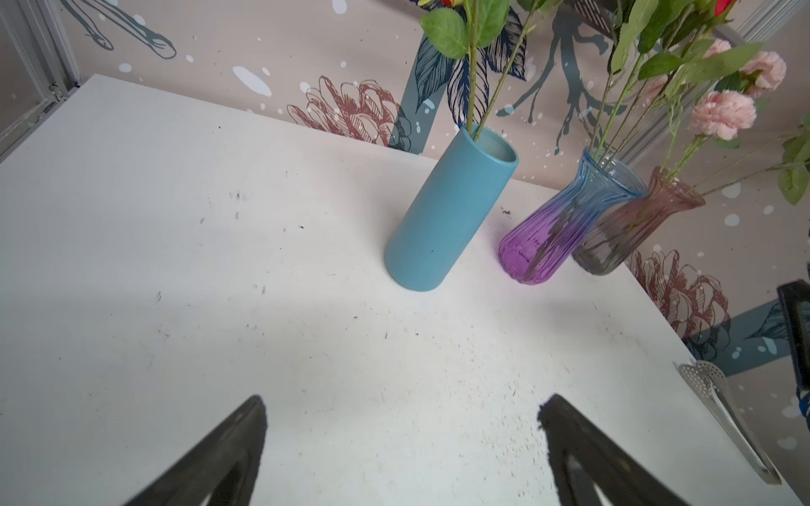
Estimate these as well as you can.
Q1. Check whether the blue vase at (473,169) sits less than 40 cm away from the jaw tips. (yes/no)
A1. Yes

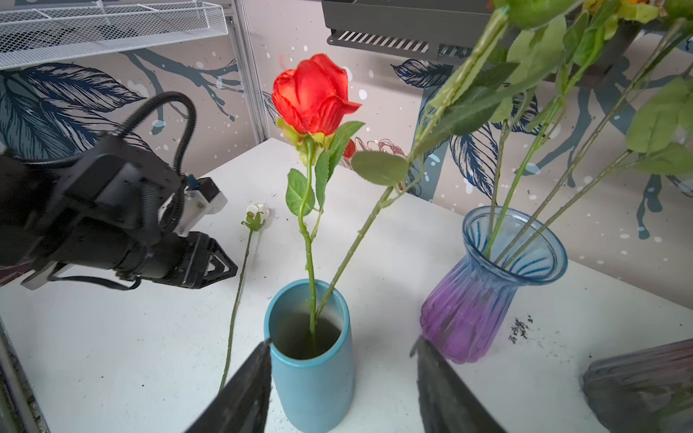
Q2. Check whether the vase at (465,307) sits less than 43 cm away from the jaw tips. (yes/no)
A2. Yes

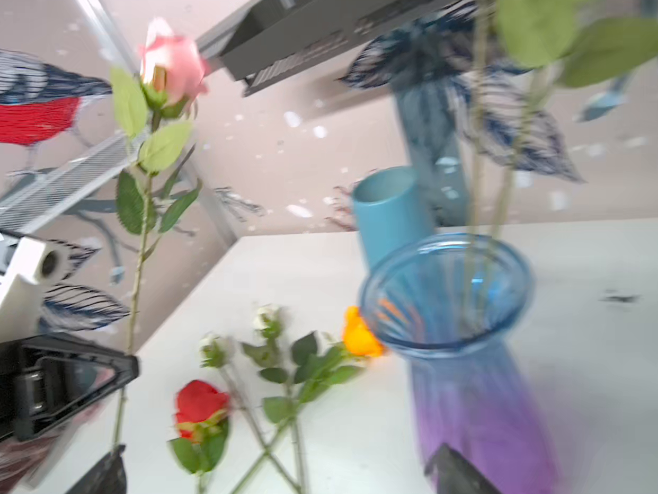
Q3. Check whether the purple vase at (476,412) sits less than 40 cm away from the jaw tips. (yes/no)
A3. Yes

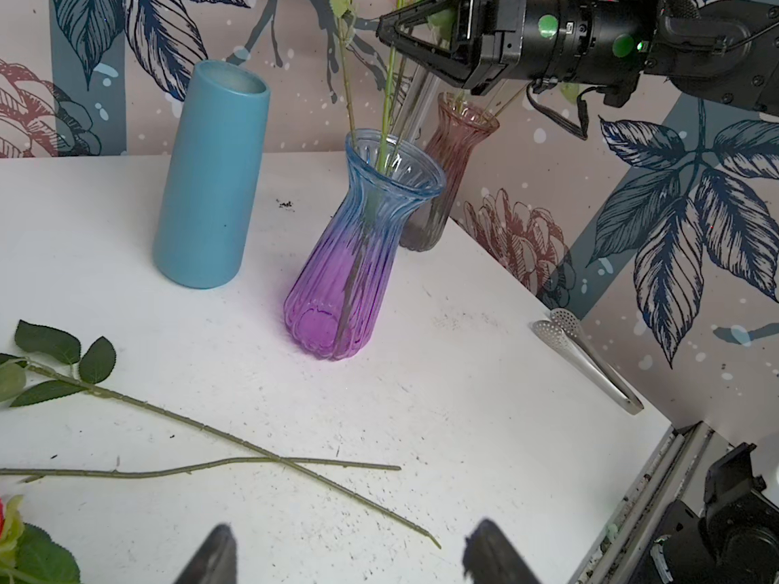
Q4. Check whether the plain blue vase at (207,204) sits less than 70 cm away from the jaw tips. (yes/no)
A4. Yes

